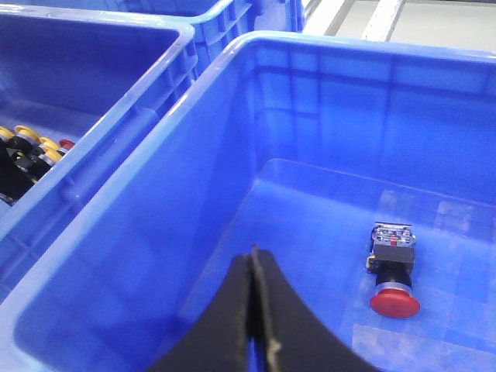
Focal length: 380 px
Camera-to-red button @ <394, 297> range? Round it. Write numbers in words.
twenty-nine centimetres

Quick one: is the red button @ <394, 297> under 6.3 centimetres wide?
yes

